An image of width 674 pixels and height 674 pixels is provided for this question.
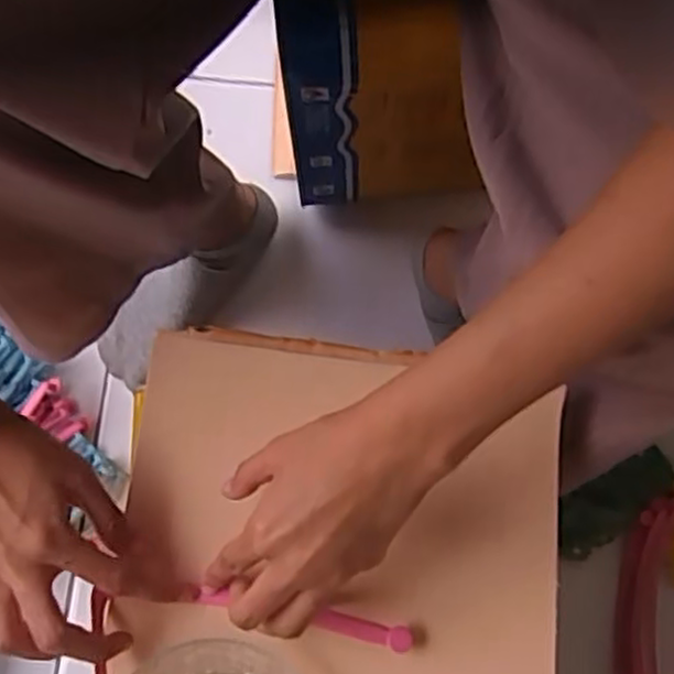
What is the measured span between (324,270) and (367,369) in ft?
0.98

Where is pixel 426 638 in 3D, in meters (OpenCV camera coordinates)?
(0.048, 0.161, 0.402)

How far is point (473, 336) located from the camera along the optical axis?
30.9cm

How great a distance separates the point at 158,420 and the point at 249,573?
10.8 cm

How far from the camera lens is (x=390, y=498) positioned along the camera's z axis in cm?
33.2

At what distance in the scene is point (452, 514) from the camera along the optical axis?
1.388 feet

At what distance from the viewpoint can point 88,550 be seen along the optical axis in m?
0.38

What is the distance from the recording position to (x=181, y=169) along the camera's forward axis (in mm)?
511

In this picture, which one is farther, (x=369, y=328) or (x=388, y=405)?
(x=369, y=328)

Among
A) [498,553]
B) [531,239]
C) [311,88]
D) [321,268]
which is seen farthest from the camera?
[321,268]

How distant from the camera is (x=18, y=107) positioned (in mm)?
367

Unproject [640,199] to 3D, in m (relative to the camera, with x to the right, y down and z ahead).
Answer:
(0.108, -0.048, 0.277)

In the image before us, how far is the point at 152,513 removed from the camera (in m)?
0.42

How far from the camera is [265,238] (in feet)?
2.32

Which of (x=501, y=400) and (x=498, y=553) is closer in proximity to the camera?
(x=501, y=400)

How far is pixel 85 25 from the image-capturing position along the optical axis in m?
0.38

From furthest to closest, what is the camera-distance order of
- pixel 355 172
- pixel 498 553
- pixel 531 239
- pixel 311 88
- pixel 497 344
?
pixel 355 172
pixel 311 88
pixel 498 553
pixel 531 239
pixel 497 344

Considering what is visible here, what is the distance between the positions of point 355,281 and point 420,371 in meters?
0.41

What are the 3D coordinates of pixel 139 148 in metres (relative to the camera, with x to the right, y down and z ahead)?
(-0.101, -0.095, 0.404)

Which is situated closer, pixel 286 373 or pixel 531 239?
pixel 531 239

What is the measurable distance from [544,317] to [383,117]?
334mm

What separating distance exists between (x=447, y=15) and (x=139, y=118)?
0.23 meters

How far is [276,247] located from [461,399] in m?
0.45
